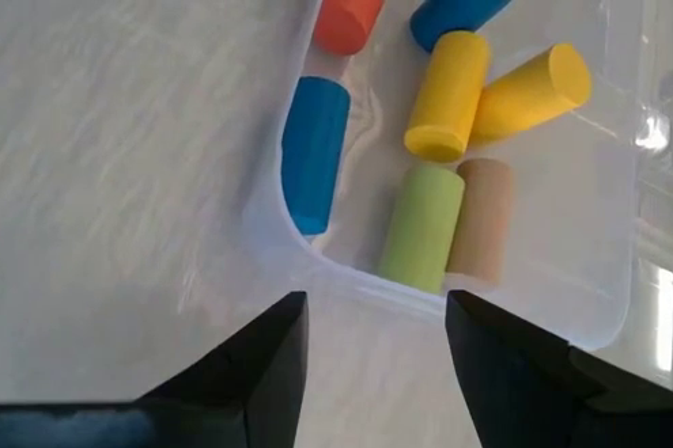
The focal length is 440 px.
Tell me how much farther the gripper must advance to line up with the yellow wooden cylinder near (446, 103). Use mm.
The remaining forward travel before the fingers are even with the yellow wooden cylinder near (446, 103) is 122 millimetres.
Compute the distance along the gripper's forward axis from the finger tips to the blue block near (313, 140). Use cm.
In the gripper's forward direction, the gap from the tips to the blue block near (313, 140) measures 8.3 centimetres.
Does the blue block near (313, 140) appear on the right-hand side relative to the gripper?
No.
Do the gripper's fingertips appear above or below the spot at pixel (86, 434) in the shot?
In the shot, the gripper's fingertips are above the spot at pixel (86, 434).
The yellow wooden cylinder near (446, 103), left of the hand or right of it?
The side of the gripper that the yellow wooden cylinder near (446, 103) is on is the right.
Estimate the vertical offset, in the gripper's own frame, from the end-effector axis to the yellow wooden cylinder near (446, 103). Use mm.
In the gripper's own frame, the vertical correction needed to align with the yellow wooden cylinder near (446, 103) is 45 millimetres up.
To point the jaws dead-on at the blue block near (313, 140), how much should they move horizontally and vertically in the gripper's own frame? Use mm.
To center the blue block near (313, 140) on the tool axis, the gripper moves 17 millimetres left and 33 millimetres up.
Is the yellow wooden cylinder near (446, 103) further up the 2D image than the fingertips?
Yes.
